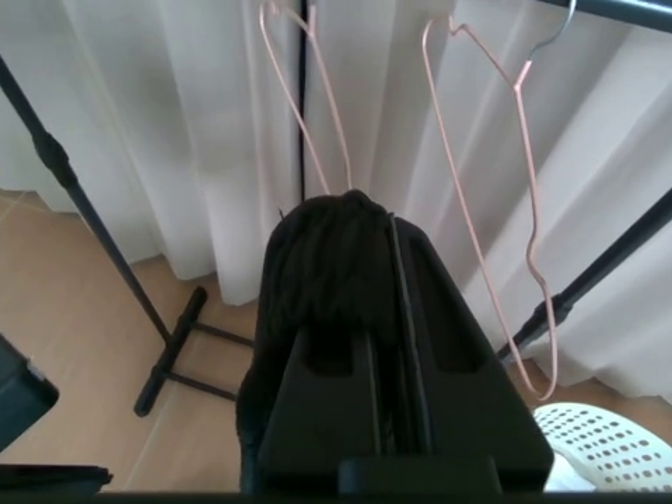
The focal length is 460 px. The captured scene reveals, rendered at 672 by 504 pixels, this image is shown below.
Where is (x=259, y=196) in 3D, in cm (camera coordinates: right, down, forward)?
(-17.8, -13.0, 108.0)

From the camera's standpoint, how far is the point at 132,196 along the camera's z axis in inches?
49.93

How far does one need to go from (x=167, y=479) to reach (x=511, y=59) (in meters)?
1.237

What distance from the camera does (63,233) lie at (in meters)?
1.606

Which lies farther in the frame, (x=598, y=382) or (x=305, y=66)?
(x=598, y=382)

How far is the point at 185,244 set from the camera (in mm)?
1343

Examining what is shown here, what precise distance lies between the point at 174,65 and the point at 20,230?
123.2 cm

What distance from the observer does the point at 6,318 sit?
55.69 inches

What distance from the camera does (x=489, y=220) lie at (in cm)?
86.7

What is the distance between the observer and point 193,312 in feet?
4.727

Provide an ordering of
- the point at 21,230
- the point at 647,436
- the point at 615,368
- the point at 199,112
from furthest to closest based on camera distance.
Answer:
the point at 21,230 → the point at 615,368 → the point at 647,436 → the point at 199,112

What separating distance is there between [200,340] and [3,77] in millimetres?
977

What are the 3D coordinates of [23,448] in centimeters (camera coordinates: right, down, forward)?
(-82.7, 52.1, 120.1)

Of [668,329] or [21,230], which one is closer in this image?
[668,329]

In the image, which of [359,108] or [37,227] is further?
[37,227]

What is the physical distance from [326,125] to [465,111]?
8.92 inches

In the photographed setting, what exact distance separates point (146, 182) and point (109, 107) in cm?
21.3

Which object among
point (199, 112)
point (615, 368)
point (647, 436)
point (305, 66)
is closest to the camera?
point (305, 66)

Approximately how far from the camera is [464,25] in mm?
547

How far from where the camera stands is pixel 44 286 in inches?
58.55

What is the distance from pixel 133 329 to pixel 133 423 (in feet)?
0.952

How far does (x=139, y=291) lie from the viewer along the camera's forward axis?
1.076 m

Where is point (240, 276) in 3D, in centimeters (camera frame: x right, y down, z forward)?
(-28.3, 7.3, 135.7)
